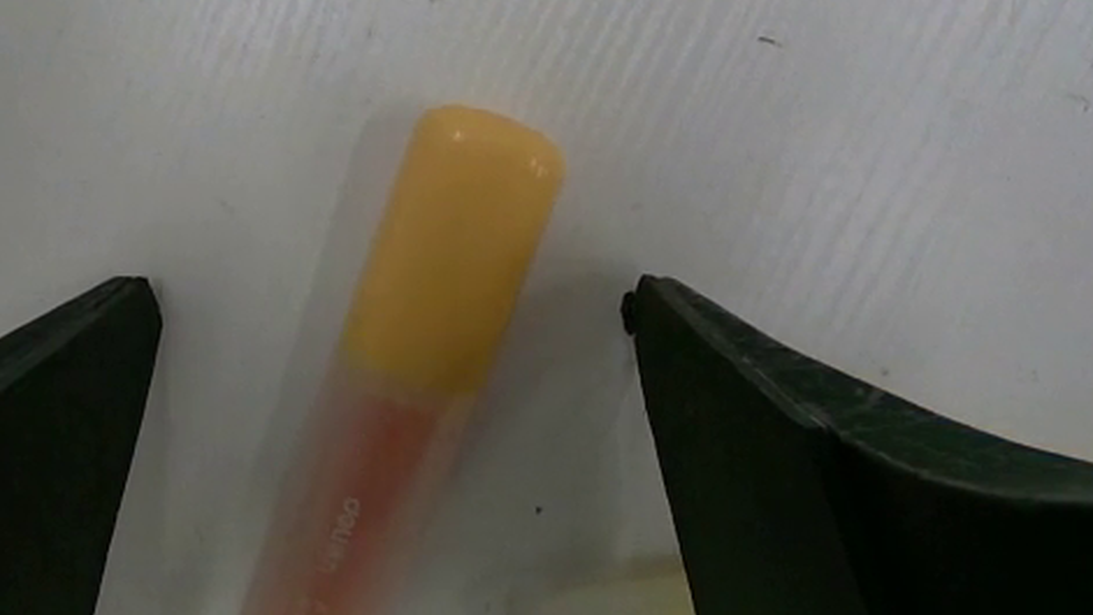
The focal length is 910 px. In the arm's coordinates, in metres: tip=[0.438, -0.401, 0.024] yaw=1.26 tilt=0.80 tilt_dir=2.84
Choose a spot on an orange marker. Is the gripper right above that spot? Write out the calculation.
Orange marker: pixel (476, 184)
Where the gripper would land: (393, 295)
Error right in the picture ≈ 0.014 m
Error up in the picture ≈ 0.020 m
Picture right, in the arm's axes = (cos(yaw), sin(yaw)) = (cos(1.26), sin(1.26)) = (0.306, 0.952)
Picture up, in the arm's axes = (-sin(yaw), cos(yaw)) = (-0.952, 0.306)
Move = error right × picture right + error up × picture up = 0.014 × (0.306, 0.952) + 0.020 × (-0.952, 0.306) = (-0.015, 0.019) m
Target = tip + move = (0.438, -0.401) + (-0.015, 0.019) = (0.423, -0.382) m
Distance to move = √((-0.015)² + 0.019²) = 0.024 m
Lined up (within 0.02 m)? 0.024 ≥ 0.02, so no
